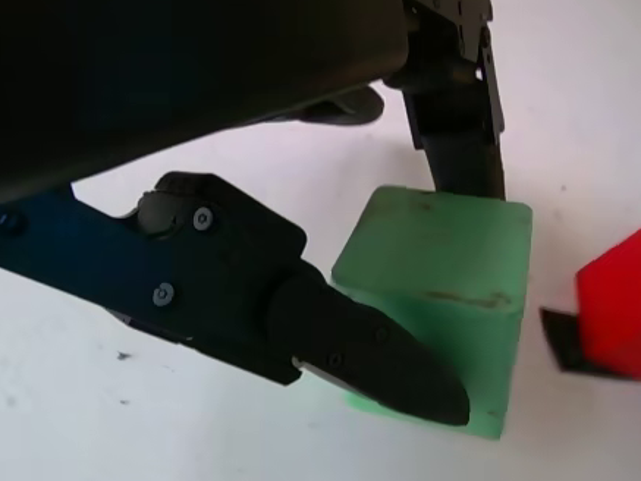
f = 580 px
Between the spot at pixel [585, 365] and the spot at pixel [16, 333], the one more in the foreground is the spot at pixel [16, 333].
The camera sees the spot at pixel [131, 420] at a depth of 0.169 m.
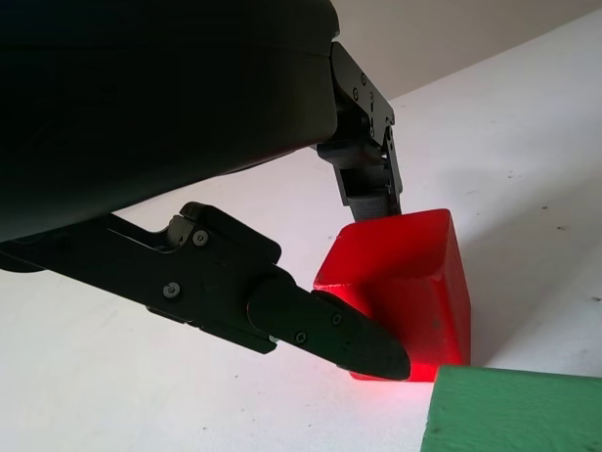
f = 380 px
The camera sees the spot at pixel [531, 332] at a depth of 0.161 m.
